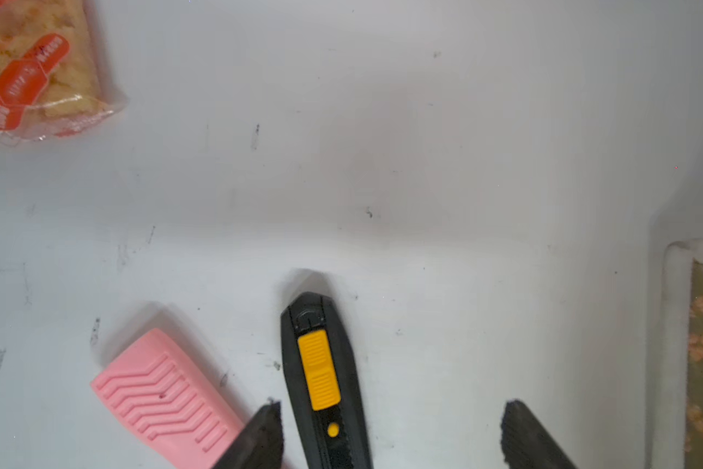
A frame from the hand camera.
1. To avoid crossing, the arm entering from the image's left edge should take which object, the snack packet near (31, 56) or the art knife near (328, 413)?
the snack packet
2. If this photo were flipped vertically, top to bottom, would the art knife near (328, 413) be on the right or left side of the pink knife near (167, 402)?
right
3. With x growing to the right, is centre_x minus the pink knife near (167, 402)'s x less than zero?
no
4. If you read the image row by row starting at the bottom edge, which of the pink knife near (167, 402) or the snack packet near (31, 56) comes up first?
the pink knife
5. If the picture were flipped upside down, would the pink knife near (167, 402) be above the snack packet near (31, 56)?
yes
